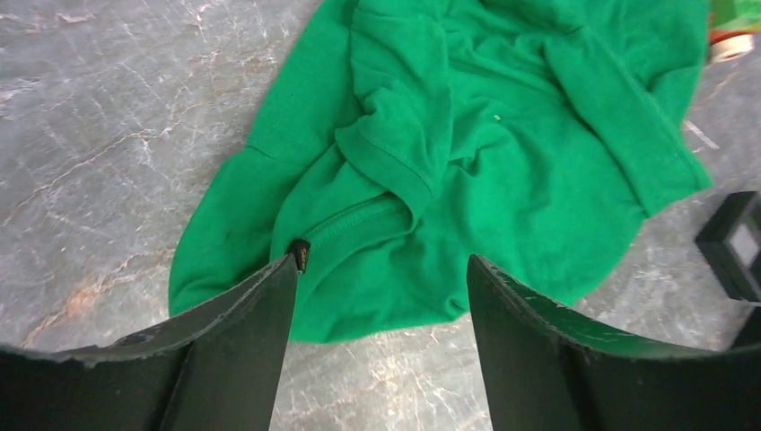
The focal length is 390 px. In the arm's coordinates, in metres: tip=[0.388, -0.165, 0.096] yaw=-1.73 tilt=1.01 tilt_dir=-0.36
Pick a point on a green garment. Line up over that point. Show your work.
Green garment: pixel (466, 132)
Spot straight below the gripper: (342, 262)
Error right in the image ≈ 0.077 m
Error up in the image ≈ 0.080 m
Image right, in the arm's axes = (cos(yaw), sin(yaw)) = (cos(-1.73), sin(-1.73)) = (-0.159, -0.987)
Image up, in the arm's axes = (-sin(yaw), cos(yaw)) = (0.987, -0.159)
Move = error right × image right + error up × image up = 0.077 × (-0.159, -0.987) + 0.080 × (0.987, -0.159) = (0.067, -0.089) m
Target = tip + move = (0.388, -0.165) + (0.067, -0.089) = (0.455, -0.254) m
Distance to move = √(0.067² + (-0.089)²) = 0.111 m
Lined up to begin with (within 0.02 m)? 0.111 ≥ 0.02, so no
